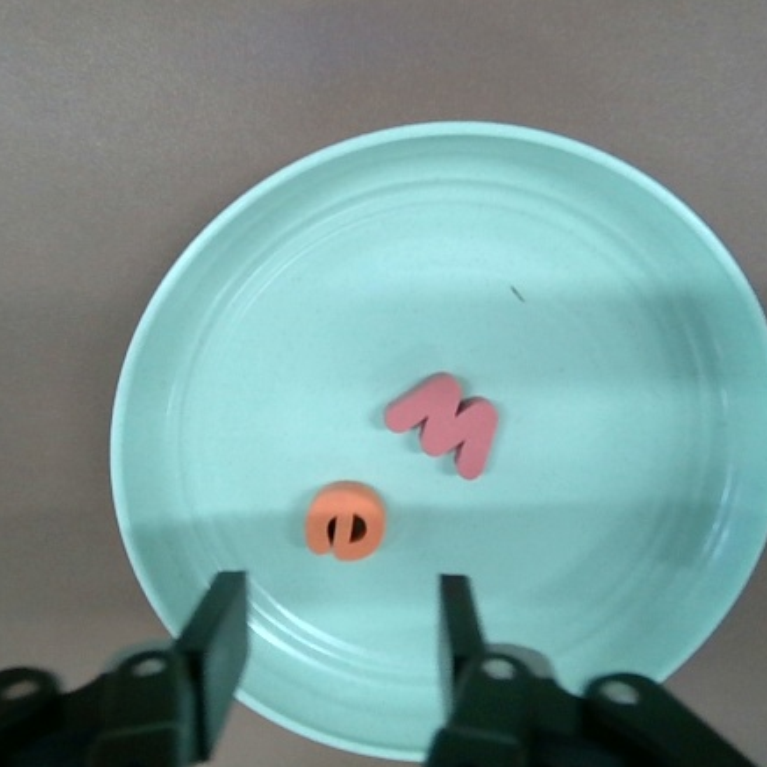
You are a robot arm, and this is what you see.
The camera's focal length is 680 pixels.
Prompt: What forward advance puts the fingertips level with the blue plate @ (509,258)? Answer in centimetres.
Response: Around 5.1 centimetres to go.

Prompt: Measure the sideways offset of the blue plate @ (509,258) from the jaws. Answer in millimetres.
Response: 47 millimetres to the right, more or less.

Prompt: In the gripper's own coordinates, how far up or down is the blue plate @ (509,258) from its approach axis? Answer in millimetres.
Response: Go 87 millimetres up.

